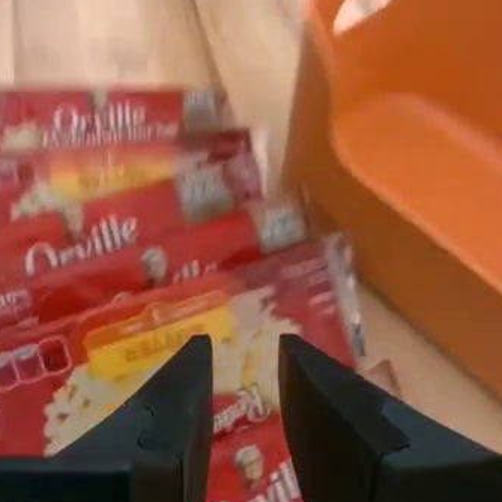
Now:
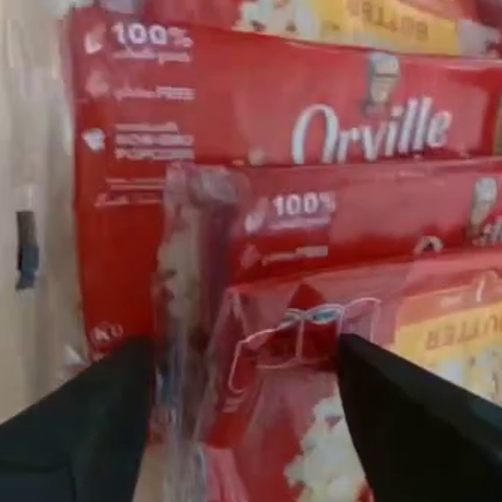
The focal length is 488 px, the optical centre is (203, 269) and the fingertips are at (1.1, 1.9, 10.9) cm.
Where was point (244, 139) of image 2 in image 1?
out of view
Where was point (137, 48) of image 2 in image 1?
out of view
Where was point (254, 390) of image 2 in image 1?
out of view
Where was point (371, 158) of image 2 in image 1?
[84, 258]
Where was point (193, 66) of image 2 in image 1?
out of view
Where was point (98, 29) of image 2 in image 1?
out of view
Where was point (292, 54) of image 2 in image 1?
[11, 227]
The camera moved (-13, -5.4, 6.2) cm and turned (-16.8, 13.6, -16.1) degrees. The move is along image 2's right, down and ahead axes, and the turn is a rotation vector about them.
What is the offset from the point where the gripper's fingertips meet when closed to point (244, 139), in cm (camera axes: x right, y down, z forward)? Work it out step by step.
Same point in image 1: out of view, so can't triangulate
Estimated depth ≈ 10.9 cm
Right of the camera = (x − centre x) × depth ÷ focal length = (244 − 203) × 10.9 ÷ 488 = 0.9 cm
Down from the camera = (y − centre y) × depth ÷ focal length = (139 − 269) × 10.9 ÷ 488 = -2.9 cm
From the fingertips = (right, down, depth) − fingertips = (0.9, -2.9, 10.9) − (1.1, 1.9, 10.9) = (-0.2, -4.8, 0.0) cm
If I closed now, would that point be between the fingertips? no
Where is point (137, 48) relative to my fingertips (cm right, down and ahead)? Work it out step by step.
Same point in image 1: out of view, so can't triangulate
Estimated depth ≈ 9.7 cm
Right of the camera = (x − centre x) × depth ÷ focal length = (137 − 203) × 9.7 ÷ 488 = -1.3 cm
Down from the camera = (y − centre y) × depth ÷ focal length = (48 − 269) × 9.7 ÷ 488 = -4.4 cm
From the fingertips = (right, down, depth) − fingertips = (-1.3, -4.4, 9.7) − (1.1, 1.9, 10.9) = (-2.4, -6.3, -1.2) cm
If I closed now, would that point be between the fingertips? no
